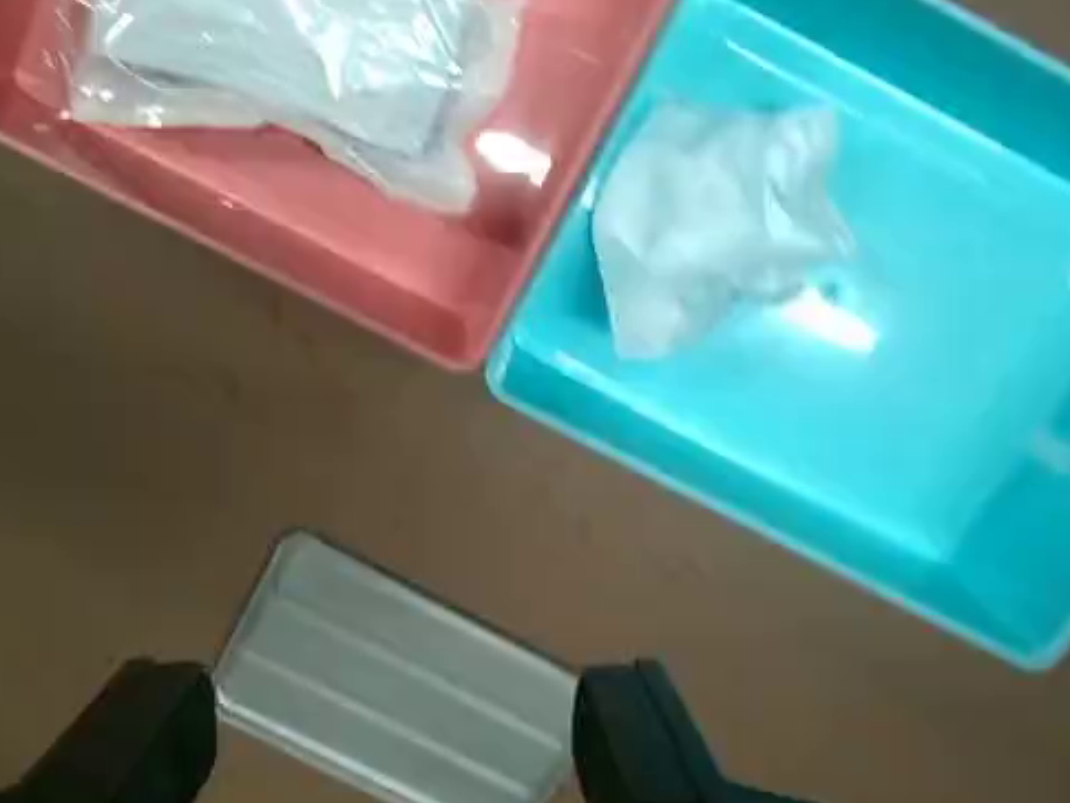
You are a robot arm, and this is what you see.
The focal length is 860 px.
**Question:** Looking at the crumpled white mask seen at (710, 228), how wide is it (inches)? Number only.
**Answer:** 4.7

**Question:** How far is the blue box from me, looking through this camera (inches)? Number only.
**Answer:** 18.8

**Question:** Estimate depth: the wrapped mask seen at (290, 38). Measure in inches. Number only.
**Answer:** 17.7

